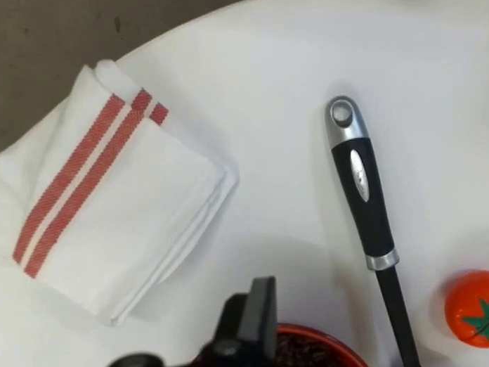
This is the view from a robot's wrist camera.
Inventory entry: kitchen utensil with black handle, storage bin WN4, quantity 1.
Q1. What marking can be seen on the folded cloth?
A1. The folded cloth has red stripes running across it.

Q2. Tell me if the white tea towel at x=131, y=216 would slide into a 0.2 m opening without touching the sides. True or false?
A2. True.

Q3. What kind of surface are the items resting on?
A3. They are on a smooth white tabletop with a curved edge.

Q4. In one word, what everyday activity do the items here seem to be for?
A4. Cooking

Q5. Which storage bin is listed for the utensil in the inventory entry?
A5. Bin WN4

